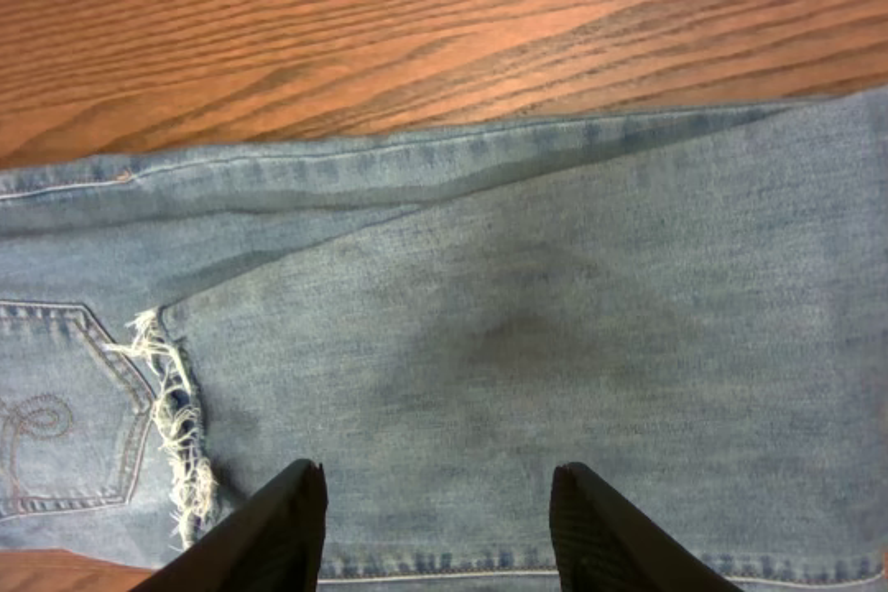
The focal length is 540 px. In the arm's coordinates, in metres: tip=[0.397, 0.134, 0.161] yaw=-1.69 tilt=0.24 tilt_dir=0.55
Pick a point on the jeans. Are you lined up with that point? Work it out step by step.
Jeans: pixel (449, 309)
Where the gripper would land: (487, 294)
Error right in the picture ≈ -0.017 m
Error up in the picture ≈ -0.008 m
Picture right, in the arm's axes = (cos(yaw), sin(yaw)) = (cos(-1.69), sin(-1.69)) = (-0.119, -0.993)
Picture up, in the arm's axes = (-sin(yaw), cos(yaw)) = (0.993, -0.119)
Move = error right × picture right + error up × picture up = -0.017 × (-0.119, -0.993) + (-0.008) × (0.993, -0.119) = (-0.006, 0.018) m
Goal = tip + move = (0.397, 0.134) + (-0.006, 0.018) = (0.391, 0.152) m
Length of the move = √((-0.006)² + 0.018²) = 0.019 m
Lined up (within 0.02 m)? 0.019 < 0.02, so yes
